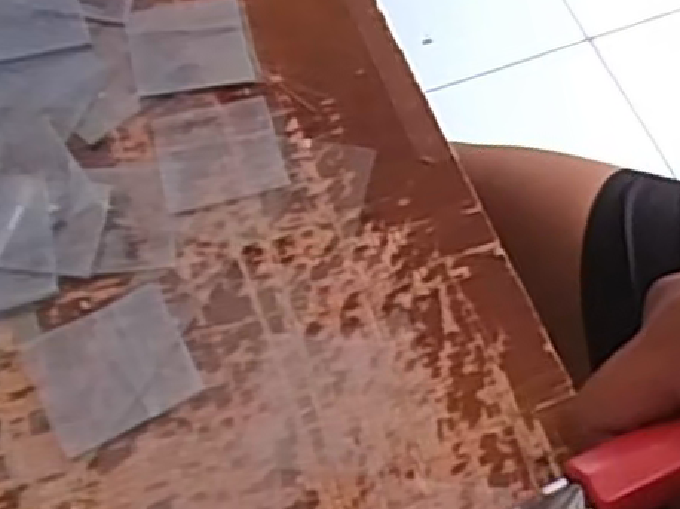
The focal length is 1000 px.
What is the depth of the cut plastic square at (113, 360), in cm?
33.4
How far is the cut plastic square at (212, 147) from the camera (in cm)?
38.8
